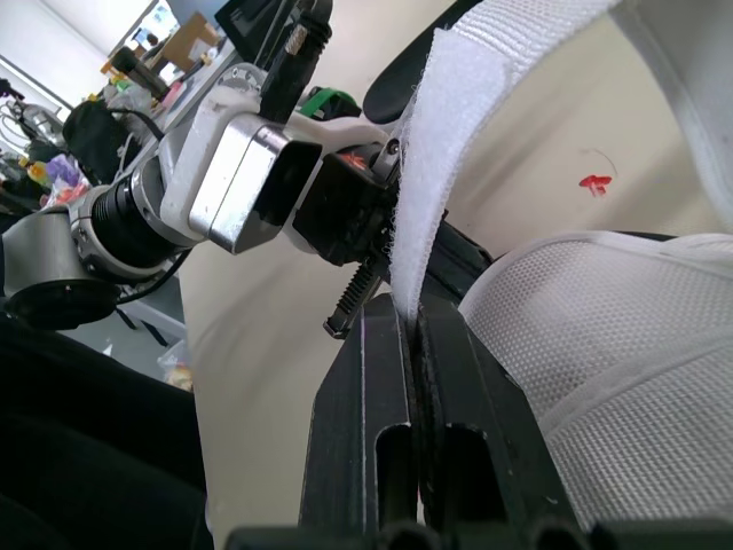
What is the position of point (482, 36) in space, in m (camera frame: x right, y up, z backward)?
(0.018, 0.037, -0.069)

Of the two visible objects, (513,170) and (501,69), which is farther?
(513,170)

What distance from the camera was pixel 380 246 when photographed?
17.6 cm

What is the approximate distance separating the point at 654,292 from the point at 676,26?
54 mm

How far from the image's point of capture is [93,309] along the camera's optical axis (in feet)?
0.969

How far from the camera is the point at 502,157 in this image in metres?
0.247

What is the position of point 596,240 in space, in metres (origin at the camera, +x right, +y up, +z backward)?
(0.061, 0.010, -0.119)

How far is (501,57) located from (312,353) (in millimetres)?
214

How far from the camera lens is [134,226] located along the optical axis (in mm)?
263

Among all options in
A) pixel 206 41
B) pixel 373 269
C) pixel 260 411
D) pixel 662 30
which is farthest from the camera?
pixel 206 41

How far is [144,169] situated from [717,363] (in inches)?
10.99

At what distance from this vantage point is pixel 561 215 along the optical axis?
7.94 inches

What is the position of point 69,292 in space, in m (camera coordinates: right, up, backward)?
(-0.186, -0.010, -0.278)

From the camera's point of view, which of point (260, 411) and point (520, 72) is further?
point (260, 411)

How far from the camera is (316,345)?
26.1cm

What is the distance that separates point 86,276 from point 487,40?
288 millimetres

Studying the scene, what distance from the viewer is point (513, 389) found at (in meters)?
0.072

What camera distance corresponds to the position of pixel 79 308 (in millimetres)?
289

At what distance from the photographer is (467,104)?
0.070 meters

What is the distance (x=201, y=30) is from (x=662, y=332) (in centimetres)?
183.8

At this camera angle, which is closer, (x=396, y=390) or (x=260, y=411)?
(x=396, y=390)

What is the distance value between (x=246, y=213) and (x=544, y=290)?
0.087 meters

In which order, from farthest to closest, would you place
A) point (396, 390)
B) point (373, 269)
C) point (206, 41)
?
point (206, 41) → point (373, 269) → point (396, 390)
